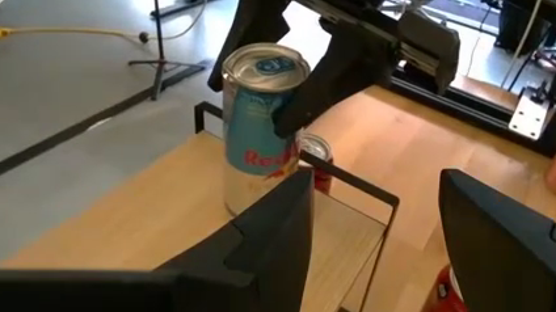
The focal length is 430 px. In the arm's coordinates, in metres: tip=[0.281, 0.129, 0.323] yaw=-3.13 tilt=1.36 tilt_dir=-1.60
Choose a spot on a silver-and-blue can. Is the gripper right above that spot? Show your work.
Silver-and-blue can: at (257, 127)
Spot straight below the gripper: below the picture
Offset right in the picture ≈ -0.046 m
Offset up in the picture ≈ 0.129 m
Picture right, in the arm's axes = (cos(yaw), sin(yaw)) = (cos(-3.13), sin(-3.13)) = (-1.000, -0.012)
Picture up, in the arm's axes = (-sin(yaw), cos(yaw)) = (0.012, -1.000)
Move = offset right × picture right + offset up × picture up = -0.046 × (-1.000, -0.012) + 0.129 × (0.012, -1.000) = (0.048, -0.128) m
New position = tip + move = (0.281, 0.129) + (0.048, -0.128) = (0.329, 0.001) m
Length of the move = √(0.048² + (-0.128)²) = 0.137 m
Lined up (within 0.02 m)? 0.137 ≥ 0.02, so no
